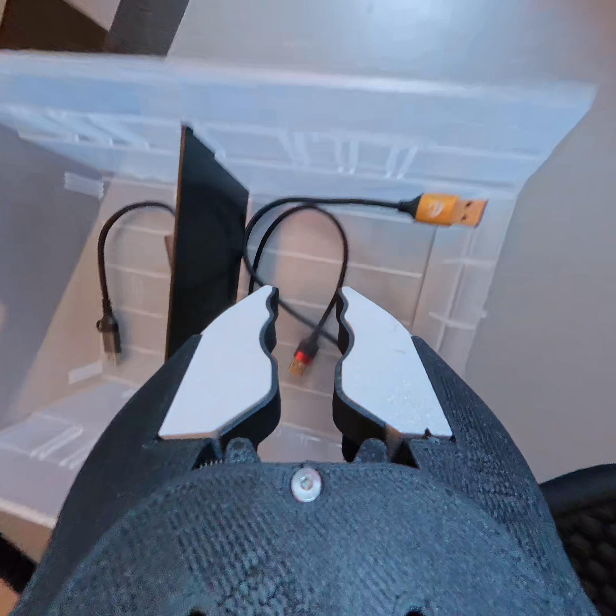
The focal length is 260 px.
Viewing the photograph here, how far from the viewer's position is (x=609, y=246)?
0.157 metres

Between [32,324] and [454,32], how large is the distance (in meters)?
0.348

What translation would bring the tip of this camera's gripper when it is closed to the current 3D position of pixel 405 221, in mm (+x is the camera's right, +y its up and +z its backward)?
(66, 49, -30)

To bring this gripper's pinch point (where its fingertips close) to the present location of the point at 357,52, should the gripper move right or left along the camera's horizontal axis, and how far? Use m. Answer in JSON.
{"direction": "right", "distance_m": 0.031}

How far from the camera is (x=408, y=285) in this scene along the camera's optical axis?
182 millimetres

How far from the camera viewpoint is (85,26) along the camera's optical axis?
191 millimetres

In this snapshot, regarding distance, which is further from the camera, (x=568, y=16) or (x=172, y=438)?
(x=568, y=16)

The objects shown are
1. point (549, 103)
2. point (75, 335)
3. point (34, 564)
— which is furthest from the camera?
point (34, 564)

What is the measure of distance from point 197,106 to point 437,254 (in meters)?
0.156

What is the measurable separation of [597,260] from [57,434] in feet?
1.247

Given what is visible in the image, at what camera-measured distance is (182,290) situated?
133 millimetres

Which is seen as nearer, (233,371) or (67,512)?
(67,512)

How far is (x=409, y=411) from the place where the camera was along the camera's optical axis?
6.8 cm

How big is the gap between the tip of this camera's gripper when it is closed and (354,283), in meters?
0.056

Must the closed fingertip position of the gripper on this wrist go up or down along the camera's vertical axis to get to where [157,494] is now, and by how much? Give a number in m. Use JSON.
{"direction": "down", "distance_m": 0.044}

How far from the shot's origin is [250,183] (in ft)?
0.571

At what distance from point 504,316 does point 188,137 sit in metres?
0.211

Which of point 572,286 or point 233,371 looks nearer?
point 233,371

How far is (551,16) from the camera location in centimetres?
14.3

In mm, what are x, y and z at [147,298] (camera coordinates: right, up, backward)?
(-137, 8, -220)

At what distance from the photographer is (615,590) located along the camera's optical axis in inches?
6.77

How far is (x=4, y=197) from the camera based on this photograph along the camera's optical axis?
0.545ft

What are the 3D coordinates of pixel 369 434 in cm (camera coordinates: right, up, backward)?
(1.6, -3.3, -6.8)

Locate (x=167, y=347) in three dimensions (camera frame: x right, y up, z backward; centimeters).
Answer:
(-7.1, -2.0, -13.1)

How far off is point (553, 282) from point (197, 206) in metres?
0.219

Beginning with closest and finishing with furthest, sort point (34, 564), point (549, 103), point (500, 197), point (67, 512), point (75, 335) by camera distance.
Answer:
point (67, 512), point (549, 103), point (500, 197), point (75, 335), point (34, 564)

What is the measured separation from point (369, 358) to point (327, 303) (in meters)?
0.111
